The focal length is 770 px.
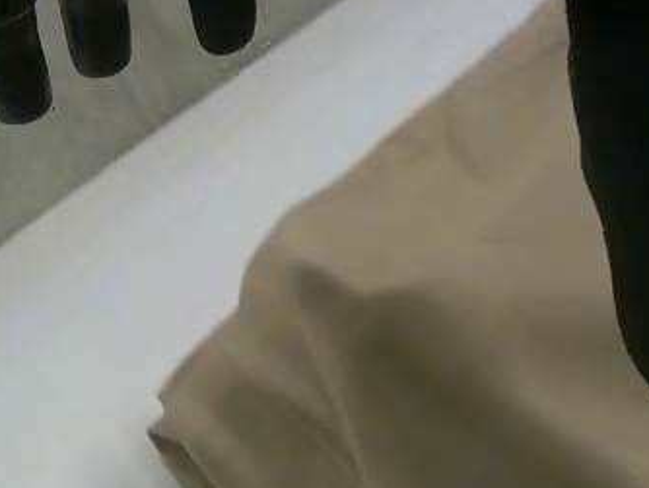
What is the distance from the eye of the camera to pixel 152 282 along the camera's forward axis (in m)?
0.44

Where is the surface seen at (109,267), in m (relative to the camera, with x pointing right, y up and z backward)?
(-0.141, -0.015, -0.491)

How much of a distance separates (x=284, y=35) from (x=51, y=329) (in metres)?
0.43

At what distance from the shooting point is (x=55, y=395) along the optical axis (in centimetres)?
37.1

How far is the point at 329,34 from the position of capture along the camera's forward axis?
2.327 feet

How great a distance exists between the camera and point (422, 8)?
0.63 metres

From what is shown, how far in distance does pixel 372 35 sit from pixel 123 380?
0.39 meters

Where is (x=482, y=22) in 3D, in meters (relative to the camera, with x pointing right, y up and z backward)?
(0.102, 0.144, -0.534)

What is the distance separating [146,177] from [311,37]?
222 mm

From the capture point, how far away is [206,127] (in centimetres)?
65.5

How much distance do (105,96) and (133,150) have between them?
54mm

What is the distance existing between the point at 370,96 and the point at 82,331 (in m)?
0.24

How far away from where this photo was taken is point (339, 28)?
0.71 metres

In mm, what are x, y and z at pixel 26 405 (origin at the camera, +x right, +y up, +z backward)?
(-154, -83, -375)

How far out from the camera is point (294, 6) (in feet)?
2.55

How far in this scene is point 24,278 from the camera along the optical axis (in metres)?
0.56

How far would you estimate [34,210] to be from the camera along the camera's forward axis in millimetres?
679

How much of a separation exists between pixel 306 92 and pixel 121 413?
34.0 cm
